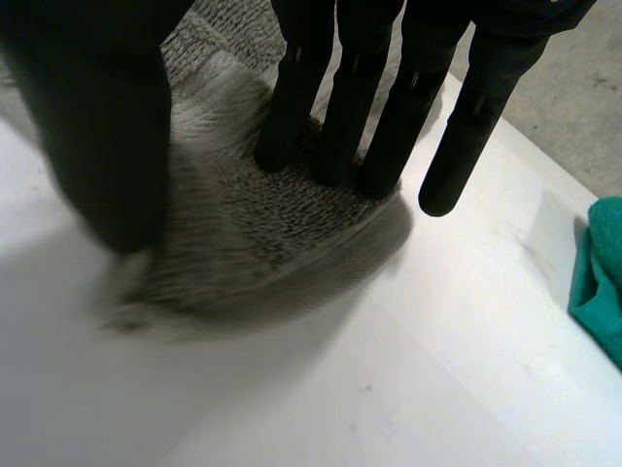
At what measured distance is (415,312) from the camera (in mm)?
154

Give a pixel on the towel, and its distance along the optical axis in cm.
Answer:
(263, 234), 13.8 cm

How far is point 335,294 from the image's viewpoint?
5.40 inches

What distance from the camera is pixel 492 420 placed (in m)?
0.137

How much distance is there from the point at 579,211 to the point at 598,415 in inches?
12.43

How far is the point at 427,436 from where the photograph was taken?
0.118 meters

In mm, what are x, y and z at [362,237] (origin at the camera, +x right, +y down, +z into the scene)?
(24, 3, 167)

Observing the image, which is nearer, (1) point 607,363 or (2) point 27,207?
(2) point 27,207

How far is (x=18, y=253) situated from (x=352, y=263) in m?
0.107

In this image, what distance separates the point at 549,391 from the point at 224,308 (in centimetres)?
14.9

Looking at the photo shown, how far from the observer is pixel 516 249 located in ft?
0.813

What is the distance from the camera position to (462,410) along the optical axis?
5.23 inches

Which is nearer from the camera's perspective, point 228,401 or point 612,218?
point 228,401

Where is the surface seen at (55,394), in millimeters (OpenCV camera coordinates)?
(-52, 34, 78)

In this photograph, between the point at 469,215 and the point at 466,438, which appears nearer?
the point at 466,438

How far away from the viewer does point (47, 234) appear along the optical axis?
0.097m

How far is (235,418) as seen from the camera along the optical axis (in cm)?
9.3
